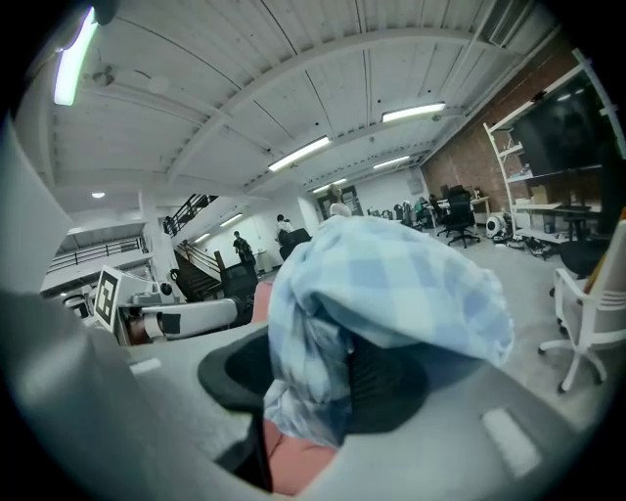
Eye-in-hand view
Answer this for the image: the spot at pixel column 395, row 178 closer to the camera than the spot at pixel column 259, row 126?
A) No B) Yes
A) No
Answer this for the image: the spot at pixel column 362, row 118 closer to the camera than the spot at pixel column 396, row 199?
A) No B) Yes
B) Yes
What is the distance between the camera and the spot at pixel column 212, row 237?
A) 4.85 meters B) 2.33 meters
A) 4.85 meters
